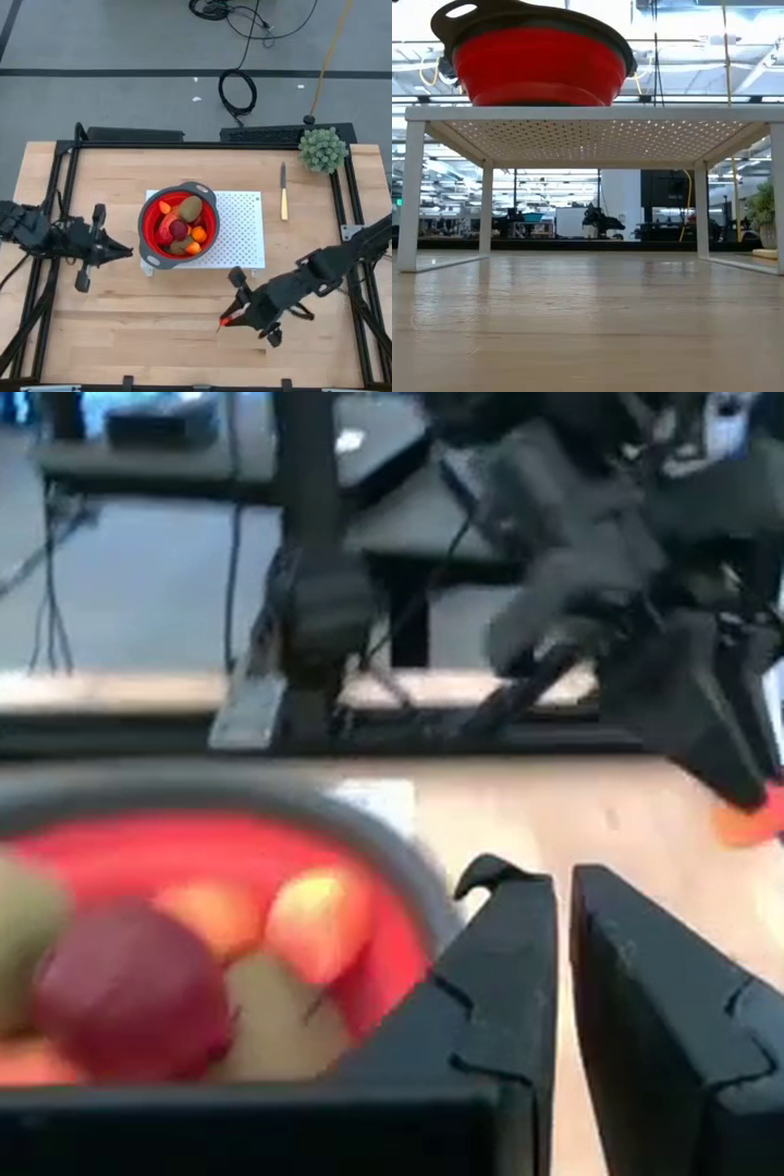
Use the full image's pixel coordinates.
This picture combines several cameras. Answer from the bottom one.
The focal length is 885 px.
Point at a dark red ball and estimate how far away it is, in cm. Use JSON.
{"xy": [131, 992], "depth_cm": 21.1}
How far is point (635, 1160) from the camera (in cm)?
7.8
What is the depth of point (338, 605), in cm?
70.0
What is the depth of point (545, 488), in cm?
39.5
